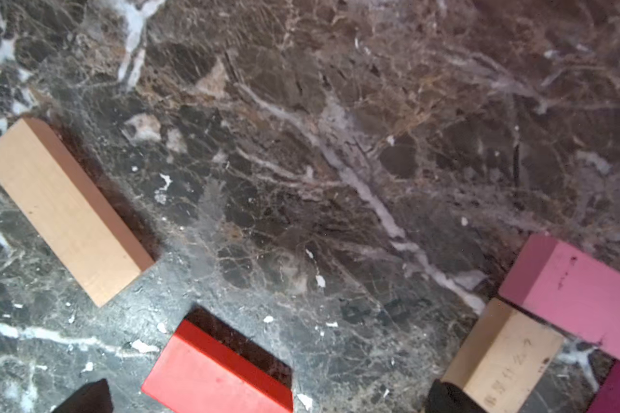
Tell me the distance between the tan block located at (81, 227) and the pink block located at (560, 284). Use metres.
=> 0.193 m
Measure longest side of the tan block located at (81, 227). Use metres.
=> 0.075 m
